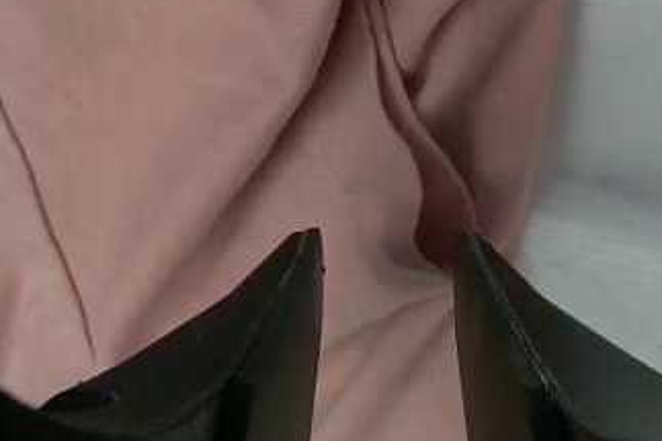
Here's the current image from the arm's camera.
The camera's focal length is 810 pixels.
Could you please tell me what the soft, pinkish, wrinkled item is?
A piece of fabric or clothing
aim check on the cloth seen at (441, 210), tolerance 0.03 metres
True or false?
True
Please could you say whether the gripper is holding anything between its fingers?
The gripper's fingers are open, and it doesn't appear to be gripping anything.
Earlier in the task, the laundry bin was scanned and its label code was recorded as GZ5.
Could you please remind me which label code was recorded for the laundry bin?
The label code recorded for the laundry bin was GZ5.
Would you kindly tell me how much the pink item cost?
I'm afraid the photo can't tell me its price.
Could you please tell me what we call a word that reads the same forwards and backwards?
A palindrome
